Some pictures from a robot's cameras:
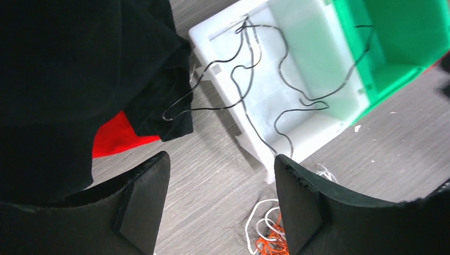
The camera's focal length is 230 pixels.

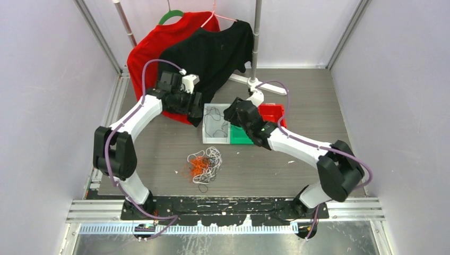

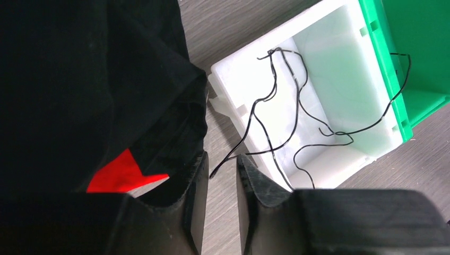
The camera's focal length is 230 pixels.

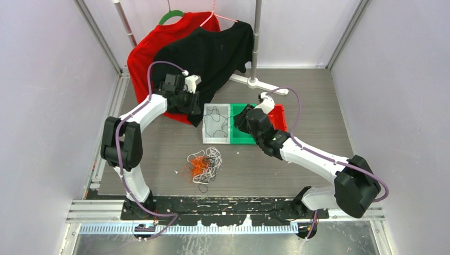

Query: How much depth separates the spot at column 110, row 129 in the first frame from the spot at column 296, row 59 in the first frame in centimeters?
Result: Just about 4.5 cm.
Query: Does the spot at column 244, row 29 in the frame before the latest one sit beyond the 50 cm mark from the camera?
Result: No
